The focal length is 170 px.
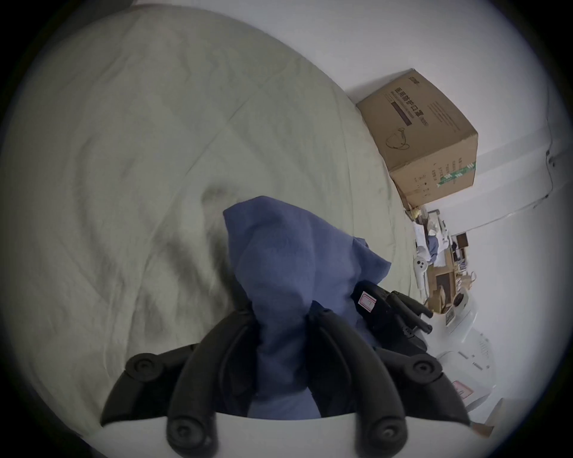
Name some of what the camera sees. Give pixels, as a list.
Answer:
- shirt [279, 247]

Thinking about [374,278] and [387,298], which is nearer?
[387,298]

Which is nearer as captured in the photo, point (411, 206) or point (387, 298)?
point (387, 298)

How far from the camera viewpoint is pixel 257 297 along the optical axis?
0.284ft

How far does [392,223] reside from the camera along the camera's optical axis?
1.397ft

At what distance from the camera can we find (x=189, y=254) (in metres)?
0.101

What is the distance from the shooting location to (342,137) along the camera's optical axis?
0.356 m

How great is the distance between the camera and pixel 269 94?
0.216 m

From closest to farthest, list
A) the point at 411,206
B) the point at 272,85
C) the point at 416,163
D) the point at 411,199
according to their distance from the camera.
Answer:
the point at 272,85 < the point at 416,163 < the point at 411,199 < the point at 411,206

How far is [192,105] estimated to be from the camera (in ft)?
0.414

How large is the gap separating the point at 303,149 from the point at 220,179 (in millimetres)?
143

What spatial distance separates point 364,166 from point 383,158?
1.383ft

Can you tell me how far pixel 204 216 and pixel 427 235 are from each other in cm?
117.6

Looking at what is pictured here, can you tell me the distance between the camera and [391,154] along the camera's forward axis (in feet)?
2.121

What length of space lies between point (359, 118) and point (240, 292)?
2.880 ft

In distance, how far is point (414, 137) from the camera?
55.3 cm

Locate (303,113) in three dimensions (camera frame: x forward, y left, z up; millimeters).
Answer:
(266, -31, 216)

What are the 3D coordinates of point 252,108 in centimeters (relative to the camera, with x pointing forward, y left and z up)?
(18.0, 4.5, 15.6)
